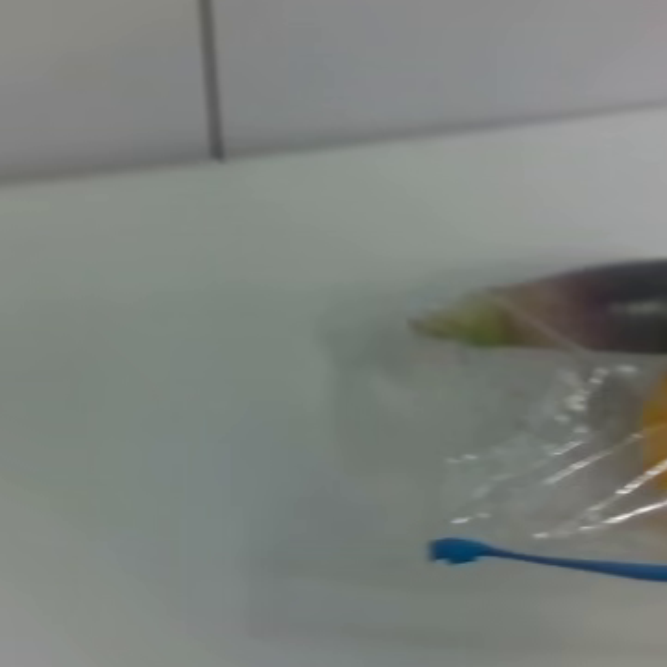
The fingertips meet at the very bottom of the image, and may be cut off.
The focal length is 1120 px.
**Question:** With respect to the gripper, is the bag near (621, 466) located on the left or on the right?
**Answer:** Right

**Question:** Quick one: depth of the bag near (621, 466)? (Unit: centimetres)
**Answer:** 48.3cm

